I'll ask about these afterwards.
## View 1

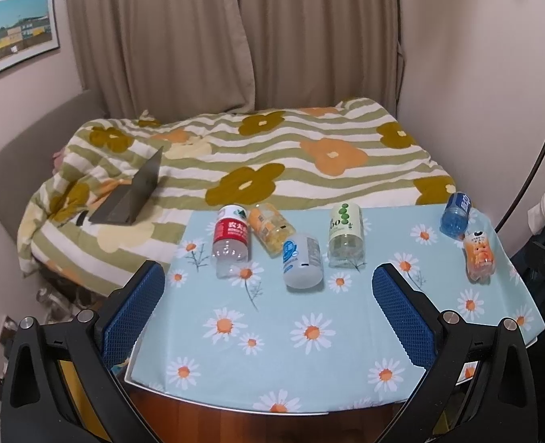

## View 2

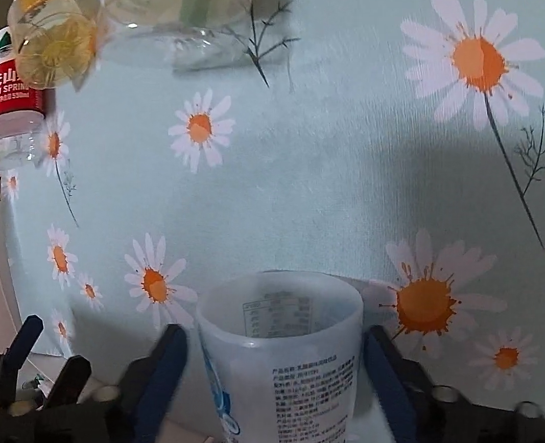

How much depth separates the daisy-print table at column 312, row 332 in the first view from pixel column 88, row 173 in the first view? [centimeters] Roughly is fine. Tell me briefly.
About 60 cm further away.
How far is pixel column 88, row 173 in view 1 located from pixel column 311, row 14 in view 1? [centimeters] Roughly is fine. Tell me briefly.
approx 152 cm
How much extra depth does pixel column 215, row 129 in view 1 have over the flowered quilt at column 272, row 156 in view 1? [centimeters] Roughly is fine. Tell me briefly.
I'd say 30 cm.
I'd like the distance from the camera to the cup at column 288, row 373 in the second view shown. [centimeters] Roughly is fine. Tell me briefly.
Maybe 9 cm.
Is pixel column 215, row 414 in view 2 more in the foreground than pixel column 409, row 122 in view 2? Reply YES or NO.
NO
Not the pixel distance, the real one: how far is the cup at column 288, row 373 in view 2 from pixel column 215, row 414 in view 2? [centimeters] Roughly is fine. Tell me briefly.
Around 14 cm, point to point.
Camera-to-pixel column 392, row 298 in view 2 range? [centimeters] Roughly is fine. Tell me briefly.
Roughly 13 cm from the viewpoint.
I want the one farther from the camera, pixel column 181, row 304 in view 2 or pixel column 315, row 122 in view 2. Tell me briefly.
Pixel column 181, row 304 in view 2 is the farther one.
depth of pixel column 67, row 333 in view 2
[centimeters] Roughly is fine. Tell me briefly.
It's roughly 27 cm from the lens.
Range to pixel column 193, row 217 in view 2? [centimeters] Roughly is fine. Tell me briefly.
I'd say 16 cm.
